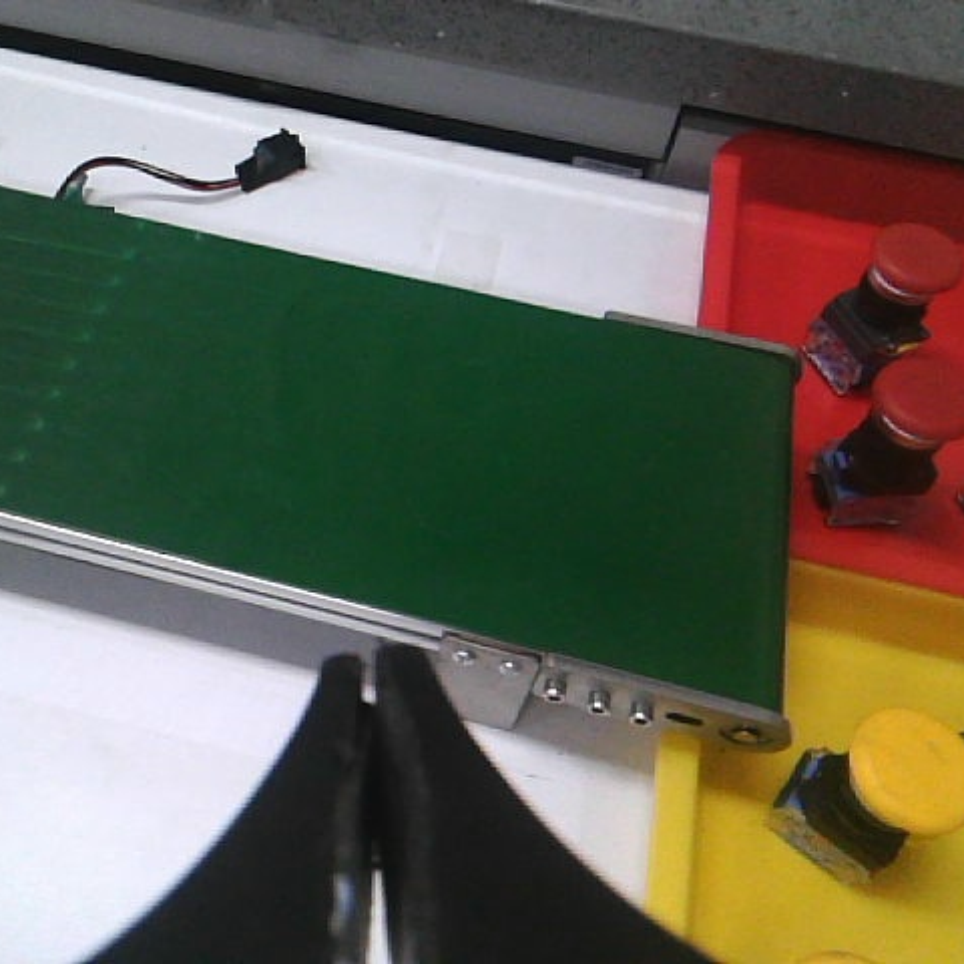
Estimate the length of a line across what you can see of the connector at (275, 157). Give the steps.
Physical size ≈ 4.0 cm
Edges: (237, 175), (303, 145)
Size in pixels = √((303 - 237)² + (175 - 145)²) = 72 px
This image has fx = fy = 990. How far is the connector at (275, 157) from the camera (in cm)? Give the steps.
Depth = focal length · physical size / size in pixels = 990 · 4.0 / 72 = 55.0 cm
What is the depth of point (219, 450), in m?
0.360
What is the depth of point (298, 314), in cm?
39.6
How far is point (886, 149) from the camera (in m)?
0.500
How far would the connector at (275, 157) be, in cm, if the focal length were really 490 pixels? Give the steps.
Depth = focal length · physical size / size in pixels = 490 · 4.0 / 72 = 27.2 cm
